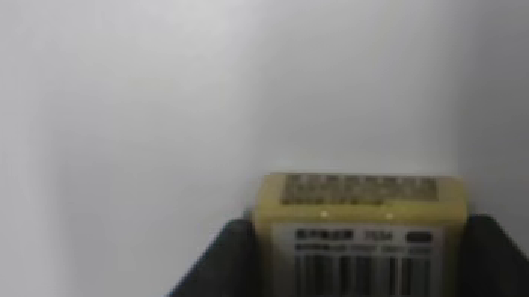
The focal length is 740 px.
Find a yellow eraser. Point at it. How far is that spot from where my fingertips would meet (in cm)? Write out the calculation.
Where the fingertips would meet: at (362, 278), depth ≈ 12.1 cm
Yellow eraser: at (357, 249), depth ≈ 10.7 cm
Ahead = object depth - fingertip depth = 10.7 - 12.1 = -1.4 cm
Right of the fingertips ≈ -0.1 cm
Down from the fingertips ≈ -0.7 cm
Distance = √(ahead² + right² + down²) = √((-1.4)² + (-0.1)² + (-0.7)²) = 1.6 cm
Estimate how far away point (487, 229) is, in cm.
11.2
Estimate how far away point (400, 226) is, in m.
0.107
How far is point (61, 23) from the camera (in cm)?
10.9
